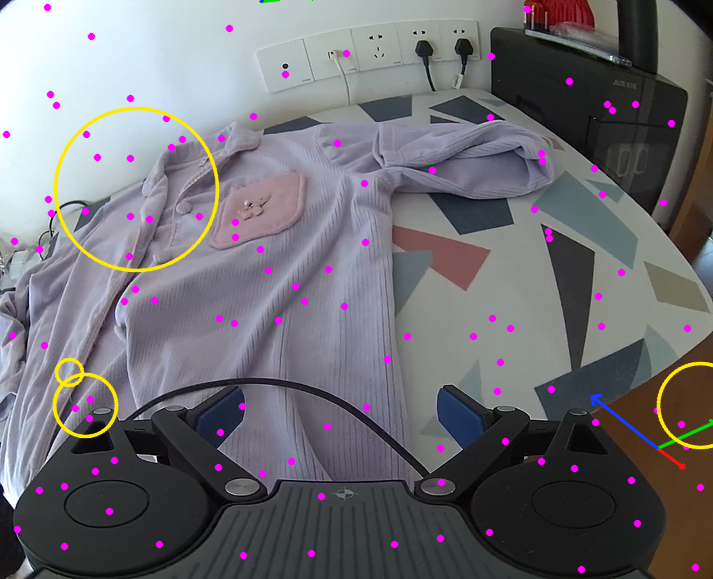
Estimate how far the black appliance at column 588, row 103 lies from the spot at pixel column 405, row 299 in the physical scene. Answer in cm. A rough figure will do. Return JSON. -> {"answer_cm": 41}
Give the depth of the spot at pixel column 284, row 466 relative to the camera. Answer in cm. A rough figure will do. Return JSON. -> {"answer_cm": 19}
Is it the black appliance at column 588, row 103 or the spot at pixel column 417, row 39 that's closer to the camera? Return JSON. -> {"answer": "black appliance at column 588, row 103"}
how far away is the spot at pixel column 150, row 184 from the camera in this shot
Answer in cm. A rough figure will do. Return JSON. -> {"answer_cm": 45}
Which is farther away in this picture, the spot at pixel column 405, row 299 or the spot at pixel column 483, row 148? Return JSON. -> {"answer": "spot at pixel column 483, row 148"}
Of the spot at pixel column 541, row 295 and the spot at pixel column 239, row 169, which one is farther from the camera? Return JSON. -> {"answer": "spot at pixel column 239, row 169"}
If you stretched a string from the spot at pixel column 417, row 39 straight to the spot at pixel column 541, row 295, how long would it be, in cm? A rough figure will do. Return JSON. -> {"answer_cm": 53}
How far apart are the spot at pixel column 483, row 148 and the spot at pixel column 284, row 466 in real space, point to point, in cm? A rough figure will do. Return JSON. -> {"answer_cm": 34}
